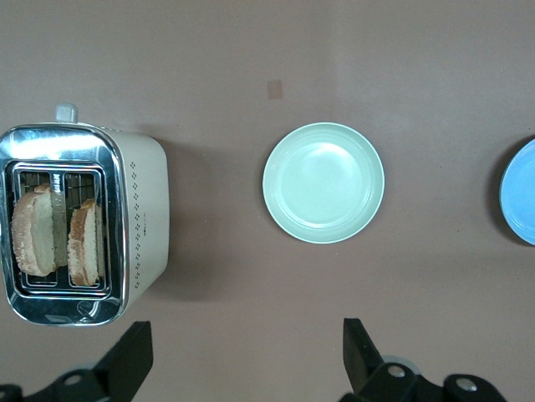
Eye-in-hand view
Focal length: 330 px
[request] If this photo were printed mirror-reversed across a two-page spread, which page would the toaster be on, left or right?
[reply] right
[request] After a vertical flip of this frame, where would the toaster appear: right or left?
[reply] left
